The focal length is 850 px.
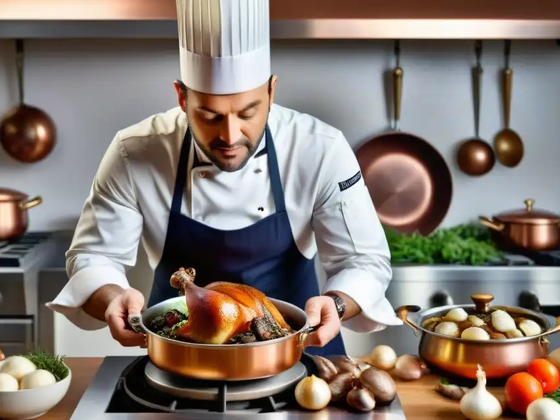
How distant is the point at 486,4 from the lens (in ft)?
9.05

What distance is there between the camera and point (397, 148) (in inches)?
131

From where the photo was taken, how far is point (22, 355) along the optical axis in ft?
5.29

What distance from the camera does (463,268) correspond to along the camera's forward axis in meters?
2.91

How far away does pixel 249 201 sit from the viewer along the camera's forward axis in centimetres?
213

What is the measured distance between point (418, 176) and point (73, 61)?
141cm

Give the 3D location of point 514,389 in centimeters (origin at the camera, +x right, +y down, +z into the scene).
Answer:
(41, 31, 147)

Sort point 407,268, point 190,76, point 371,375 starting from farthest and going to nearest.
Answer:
point 407,268
point 190,76
point 371,375

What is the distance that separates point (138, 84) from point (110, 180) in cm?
124

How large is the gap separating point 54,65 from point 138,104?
0.35 meters

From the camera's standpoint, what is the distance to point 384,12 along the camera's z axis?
2702mm

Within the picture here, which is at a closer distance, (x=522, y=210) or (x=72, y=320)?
(x=72, y=320)

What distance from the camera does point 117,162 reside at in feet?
7.00

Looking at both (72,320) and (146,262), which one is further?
(146,262)

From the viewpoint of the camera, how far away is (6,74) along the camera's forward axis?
327 centimetres

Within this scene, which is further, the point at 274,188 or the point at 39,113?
the point at 39,113

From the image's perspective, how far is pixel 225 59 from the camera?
5.88 feet

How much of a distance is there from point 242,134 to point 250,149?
0.15ft

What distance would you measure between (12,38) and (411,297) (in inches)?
62.1

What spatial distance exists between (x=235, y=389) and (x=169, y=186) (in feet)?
2.52

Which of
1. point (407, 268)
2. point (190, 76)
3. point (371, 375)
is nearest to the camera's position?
point (371, 375)

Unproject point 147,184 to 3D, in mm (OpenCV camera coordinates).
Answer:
(-334, -63, 2140)

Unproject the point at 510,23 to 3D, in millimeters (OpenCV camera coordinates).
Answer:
(735, -593, 2715)
